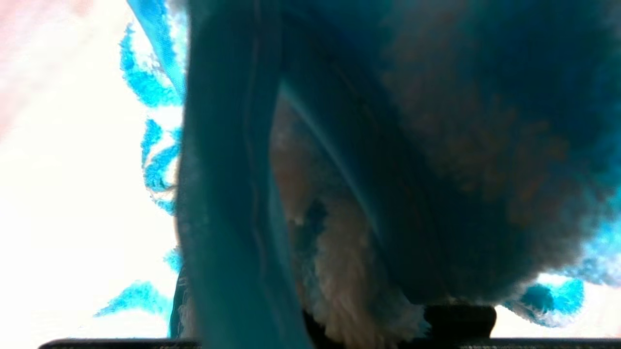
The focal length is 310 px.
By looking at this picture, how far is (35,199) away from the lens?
0.140 metres

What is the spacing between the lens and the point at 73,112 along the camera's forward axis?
0.137 m

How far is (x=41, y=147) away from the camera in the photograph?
137 mm

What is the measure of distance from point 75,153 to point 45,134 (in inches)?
0.61

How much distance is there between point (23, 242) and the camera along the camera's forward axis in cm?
14.2

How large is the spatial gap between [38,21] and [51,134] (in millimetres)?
49

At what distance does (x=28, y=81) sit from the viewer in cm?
13.6

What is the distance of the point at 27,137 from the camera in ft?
0.448

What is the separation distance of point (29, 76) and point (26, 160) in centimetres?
3.7

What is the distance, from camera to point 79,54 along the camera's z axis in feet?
0.444

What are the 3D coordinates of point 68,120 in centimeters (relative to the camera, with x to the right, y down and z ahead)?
(-10.7, -2.4, 13.7)

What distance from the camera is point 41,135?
0.137m

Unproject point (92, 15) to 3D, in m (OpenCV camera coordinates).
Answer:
(-0.092, -0.067, 0.130)

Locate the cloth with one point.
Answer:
(339,146)
